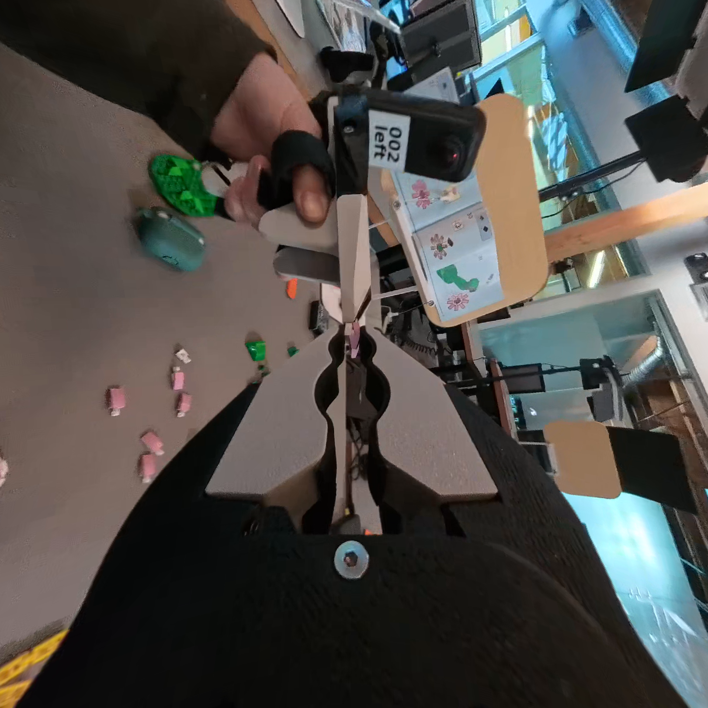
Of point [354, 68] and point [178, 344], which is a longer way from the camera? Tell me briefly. point [354, 68]
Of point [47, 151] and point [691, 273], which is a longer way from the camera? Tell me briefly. point [691, 273]
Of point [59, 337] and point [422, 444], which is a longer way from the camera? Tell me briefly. point [59, 337]
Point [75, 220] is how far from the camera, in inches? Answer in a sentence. The camera is 9.5 in from point [75, 220].
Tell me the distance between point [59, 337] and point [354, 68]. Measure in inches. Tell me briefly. About 27.3 in.
